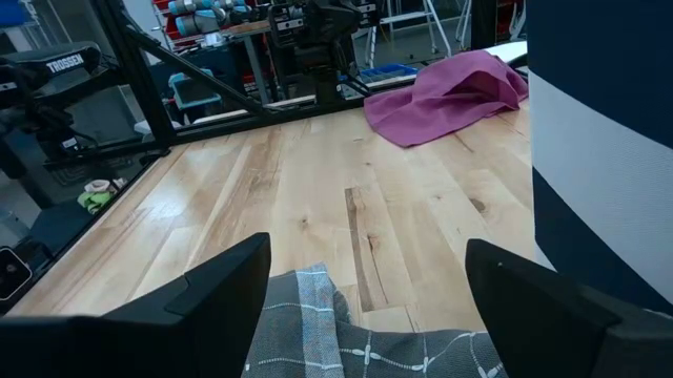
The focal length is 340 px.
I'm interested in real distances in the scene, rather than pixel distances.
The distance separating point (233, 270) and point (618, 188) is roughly 140 millimeters.
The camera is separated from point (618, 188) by 126 millimeters.
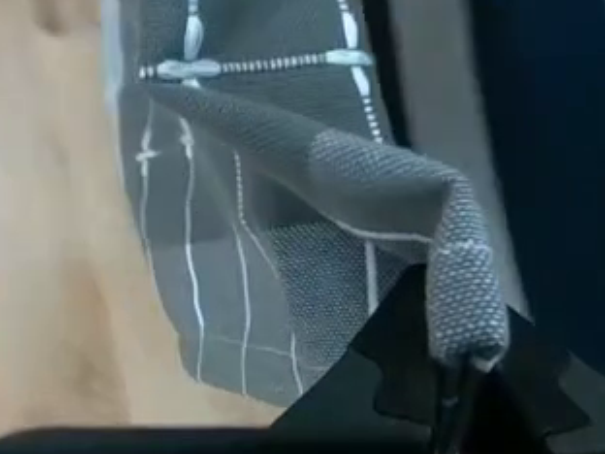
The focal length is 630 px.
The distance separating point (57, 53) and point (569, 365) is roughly 258 millimeters.
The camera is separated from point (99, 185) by 275 millimeters.
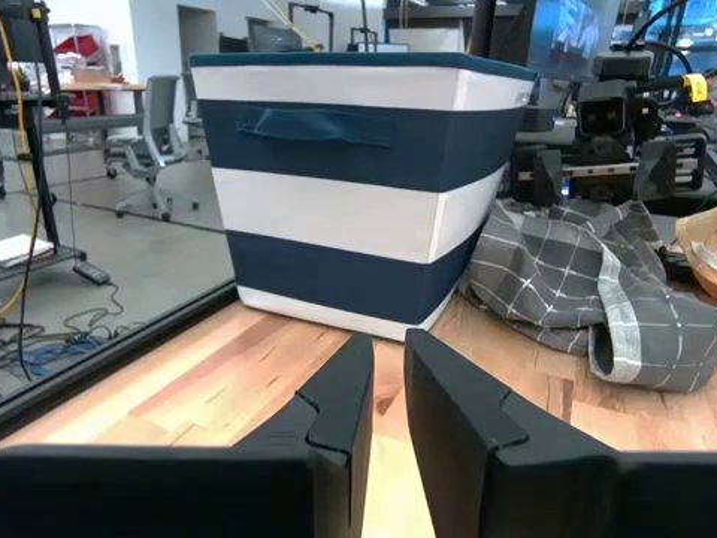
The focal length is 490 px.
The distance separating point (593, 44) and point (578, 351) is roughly 1185 millimeters.
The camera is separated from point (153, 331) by 475 millimeters.
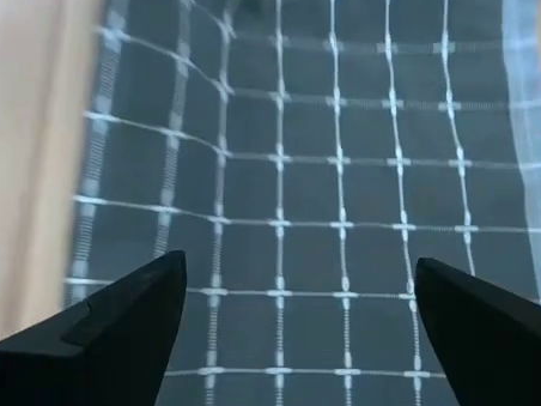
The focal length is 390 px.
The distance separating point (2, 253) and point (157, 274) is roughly 138 millimeters.
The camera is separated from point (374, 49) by 204 millimeters.
